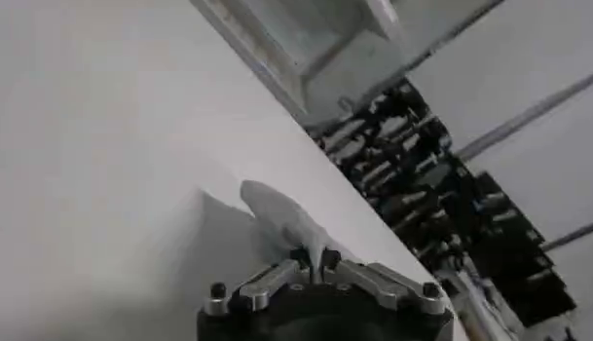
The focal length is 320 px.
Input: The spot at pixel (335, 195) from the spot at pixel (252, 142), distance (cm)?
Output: Roughly 21.5 centimeters in a straight line.
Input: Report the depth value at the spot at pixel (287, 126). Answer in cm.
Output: Around 57.4 centimeters.
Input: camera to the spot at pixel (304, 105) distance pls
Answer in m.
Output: Depth: 1.094 meters.
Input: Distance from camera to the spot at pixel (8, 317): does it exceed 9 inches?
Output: no
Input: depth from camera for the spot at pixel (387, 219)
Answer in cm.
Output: Estimated at 154.7 centimeters.
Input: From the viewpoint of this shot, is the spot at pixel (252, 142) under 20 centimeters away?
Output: no
